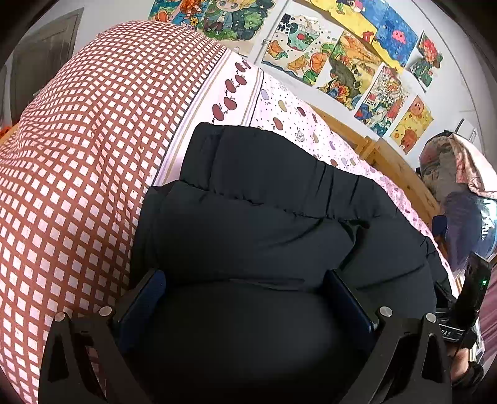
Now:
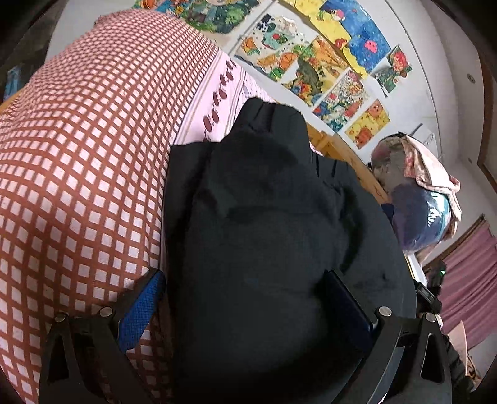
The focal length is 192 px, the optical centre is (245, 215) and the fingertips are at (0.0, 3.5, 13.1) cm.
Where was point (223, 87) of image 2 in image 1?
[232, 95]
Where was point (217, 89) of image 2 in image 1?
[221, 97]
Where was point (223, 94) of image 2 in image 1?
[230, 103]
